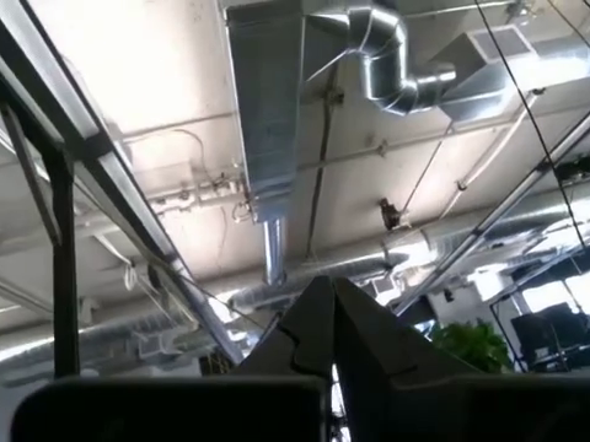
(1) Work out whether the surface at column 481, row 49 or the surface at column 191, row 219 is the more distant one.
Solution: the surface at column 191, row 219
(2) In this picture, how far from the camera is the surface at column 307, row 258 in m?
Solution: 4.63 meters
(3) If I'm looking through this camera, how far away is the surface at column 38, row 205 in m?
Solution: 0.84 meters
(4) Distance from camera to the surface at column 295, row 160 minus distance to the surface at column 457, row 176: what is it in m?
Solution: -1.39 meters
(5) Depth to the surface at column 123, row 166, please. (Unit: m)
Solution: 1.75 meters
